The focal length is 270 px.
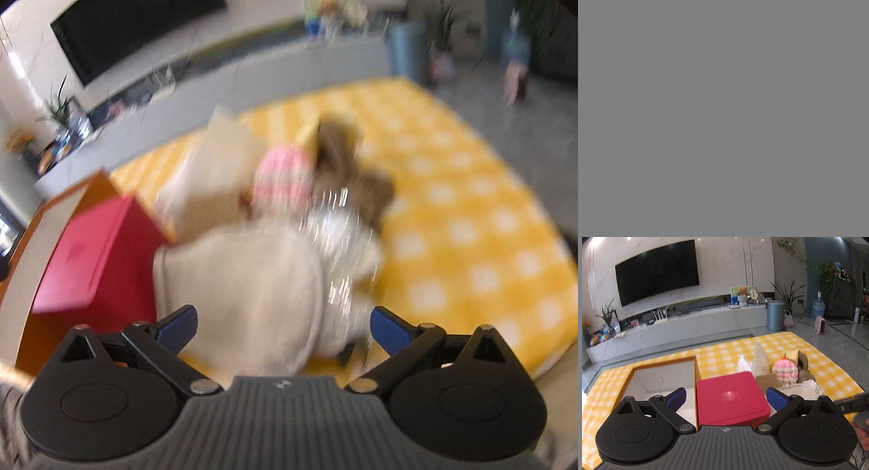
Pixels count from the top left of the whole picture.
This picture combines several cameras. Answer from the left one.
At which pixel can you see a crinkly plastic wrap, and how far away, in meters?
(340, 231), 0.208 meters

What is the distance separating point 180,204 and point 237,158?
0.286 ft

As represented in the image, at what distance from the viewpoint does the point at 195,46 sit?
139.8cm

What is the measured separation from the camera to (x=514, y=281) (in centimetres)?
18.7

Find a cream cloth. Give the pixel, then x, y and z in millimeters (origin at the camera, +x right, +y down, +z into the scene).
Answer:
(246, 275), at (-31, 25, 211)

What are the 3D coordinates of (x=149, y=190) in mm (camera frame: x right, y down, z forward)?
(-248, -99, 447)

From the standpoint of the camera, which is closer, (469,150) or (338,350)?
(338,350)

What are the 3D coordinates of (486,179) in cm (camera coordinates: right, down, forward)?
(25.2, -8.0, 26.3)

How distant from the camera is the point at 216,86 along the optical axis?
143.9 centimetres

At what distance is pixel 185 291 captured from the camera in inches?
8.66

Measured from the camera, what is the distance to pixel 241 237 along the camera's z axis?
0.731 ft

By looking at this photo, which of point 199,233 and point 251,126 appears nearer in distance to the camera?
point 199,233

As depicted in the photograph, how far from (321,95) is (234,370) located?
0.52 meters

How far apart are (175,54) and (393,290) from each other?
6.518 ft

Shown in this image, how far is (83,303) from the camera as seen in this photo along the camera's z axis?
15.7 centimetres

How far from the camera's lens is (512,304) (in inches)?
6.95

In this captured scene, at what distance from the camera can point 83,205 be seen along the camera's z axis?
27.8 cm

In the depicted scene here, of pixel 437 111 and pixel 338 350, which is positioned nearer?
pixel 338 350

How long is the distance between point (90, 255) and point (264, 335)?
0.16 meters
